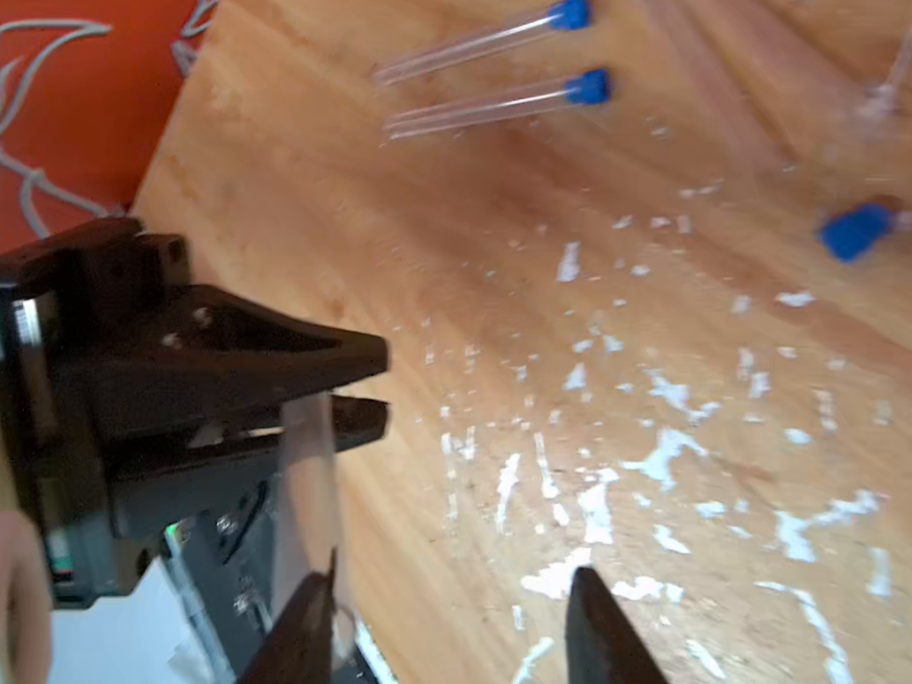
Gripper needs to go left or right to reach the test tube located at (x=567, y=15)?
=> Right.
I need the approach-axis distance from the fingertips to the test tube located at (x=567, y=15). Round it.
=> About 28 cm.
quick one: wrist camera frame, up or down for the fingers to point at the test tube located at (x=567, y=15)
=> Up.
